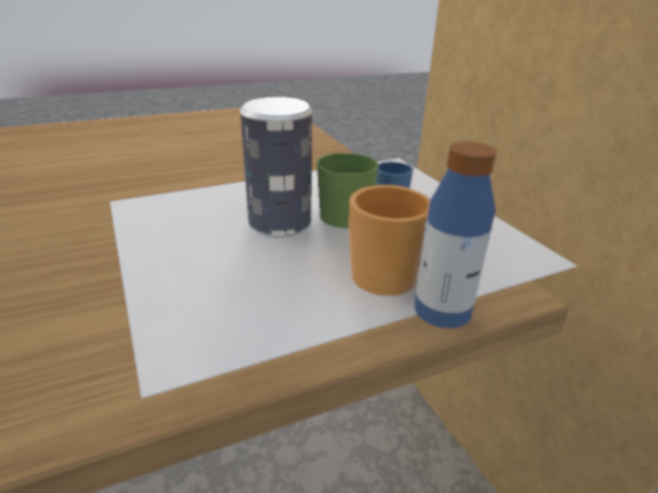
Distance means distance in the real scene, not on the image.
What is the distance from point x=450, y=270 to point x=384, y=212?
10 centimetres
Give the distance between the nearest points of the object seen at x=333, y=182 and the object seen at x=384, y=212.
5 centimetres
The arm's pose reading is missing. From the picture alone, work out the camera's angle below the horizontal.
31°
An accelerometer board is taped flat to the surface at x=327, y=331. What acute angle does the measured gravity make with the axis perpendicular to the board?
0°
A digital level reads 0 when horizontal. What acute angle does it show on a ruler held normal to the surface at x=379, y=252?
3°
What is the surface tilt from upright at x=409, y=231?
1°
